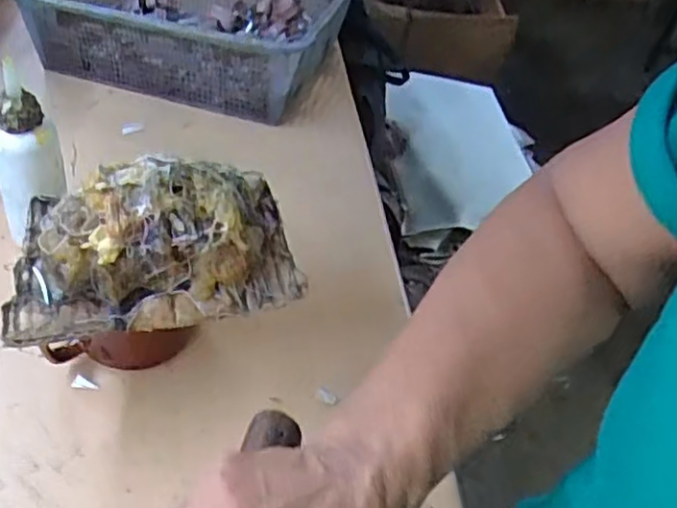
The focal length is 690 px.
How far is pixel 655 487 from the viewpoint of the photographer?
247 mm

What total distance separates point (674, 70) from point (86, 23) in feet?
1.606

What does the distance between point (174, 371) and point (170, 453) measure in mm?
54

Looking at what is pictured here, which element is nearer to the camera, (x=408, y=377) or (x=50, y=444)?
(x=408, y=377)

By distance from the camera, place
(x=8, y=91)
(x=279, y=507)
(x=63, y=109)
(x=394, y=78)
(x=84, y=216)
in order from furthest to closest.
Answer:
(x=394, y=78)
(x=63, y=109)
(x=8, y=91)
(x=84, y=216)
(x=279, y=507)

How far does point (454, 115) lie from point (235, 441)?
3.231 feet

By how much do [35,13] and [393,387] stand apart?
1.668ft

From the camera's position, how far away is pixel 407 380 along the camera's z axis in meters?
0.322

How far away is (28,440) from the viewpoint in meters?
0.372

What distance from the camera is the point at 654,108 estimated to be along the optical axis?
316 millimetres

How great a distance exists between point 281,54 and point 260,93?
0.216 ft

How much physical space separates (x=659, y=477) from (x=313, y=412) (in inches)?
8.33

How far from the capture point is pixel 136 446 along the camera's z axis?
384 mm

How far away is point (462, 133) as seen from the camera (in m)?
1.258

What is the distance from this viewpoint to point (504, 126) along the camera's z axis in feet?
4.397

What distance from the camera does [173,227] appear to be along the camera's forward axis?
0.358 m

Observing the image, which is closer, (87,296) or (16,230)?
(87,296)

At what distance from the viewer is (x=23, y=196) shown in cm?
44.5

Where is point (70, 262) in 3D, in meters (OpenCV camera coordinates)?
(-0.141, 0.005, 0.344)

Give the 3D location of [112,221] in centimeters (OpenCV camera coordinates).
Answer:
(-11.6, -1.7, 34.1)

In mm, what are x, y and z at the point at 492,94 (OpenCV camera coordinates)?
(277, -298, 1368)

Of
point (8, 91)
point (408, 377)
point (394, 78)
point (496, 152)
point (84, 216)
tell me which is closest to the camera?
point (408, 377)

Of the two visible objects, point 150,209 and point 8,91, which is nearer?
point 150,209
